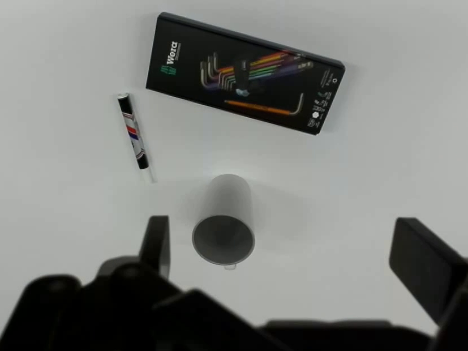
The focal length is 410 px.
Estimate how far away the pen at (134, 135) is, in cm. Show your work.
True size: about 14.4 cm
Opposite edges: (122, 93), (148, 182)
Size in pixels = sqrt((148 - 122)^2 + (182 - 93)^2) = 93 px
Distance = focal length * true size / size in pixels = 410 * 14.4 / 93 = 63.5 cm
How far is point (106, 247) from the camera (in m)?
0.749
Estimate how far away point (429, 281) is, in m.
0.134
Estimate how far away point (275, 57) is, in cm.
52.4
